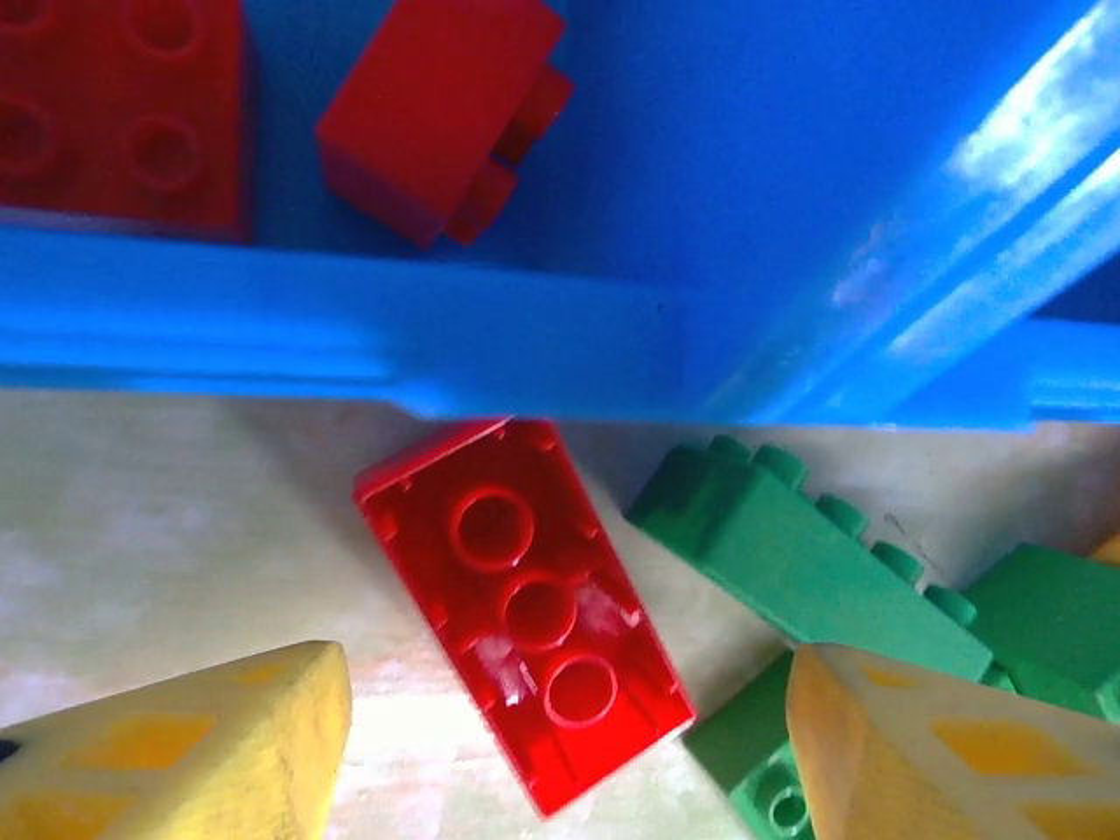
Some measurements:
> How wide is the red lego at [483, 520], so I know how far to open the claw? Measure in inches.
1.2
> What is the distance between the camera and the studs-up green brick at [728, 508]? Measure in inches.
4.3
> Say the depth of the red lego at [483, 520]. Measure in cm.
11.1
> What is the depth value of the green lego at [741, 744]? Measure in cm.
13.6
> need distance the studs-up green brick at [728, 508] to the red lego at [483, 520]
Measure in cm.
3.9
